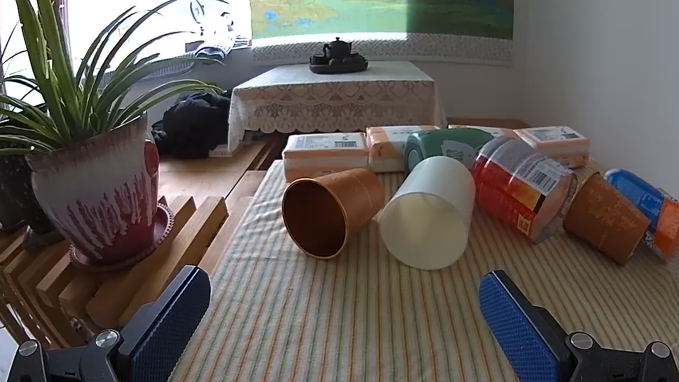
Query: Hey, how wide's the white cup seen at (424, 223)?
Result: 6.9 cm, roughly.
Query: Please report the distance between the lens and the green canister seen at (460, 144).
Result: The camera is 35.6 cm from the green canister seen at (460, 144).
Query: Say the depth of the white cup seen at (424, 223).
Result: Around 25.4 cm.
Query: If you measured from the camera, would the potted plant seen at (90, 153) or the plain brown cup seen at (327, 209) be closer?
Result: The potted plant is nearer.
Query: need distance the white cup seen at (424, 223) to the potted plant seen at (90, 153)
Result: About 29.8 cm apart.
